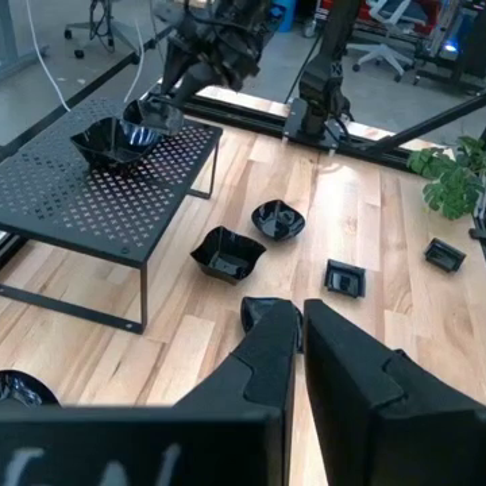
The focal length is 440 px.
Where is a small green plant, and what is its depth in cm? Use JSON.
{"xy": [463, 176], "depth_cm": 81.1}
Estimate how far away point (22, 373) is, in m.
0.446
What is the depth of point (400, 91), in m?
3.558
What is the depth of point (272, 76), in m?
3.347
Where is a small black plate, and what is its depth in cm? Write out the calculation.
Pixel: (228, 251)
Edges: (202, 243), (253, 268)
Span in the image = sqrt((253 - 202)^2 + (268 - 243)^2) = 57 px
Physical span: about 8.1 cm
Depth = focal length * physical span / span in the image = 440 * 8.1 / 57 = 62.5 cm
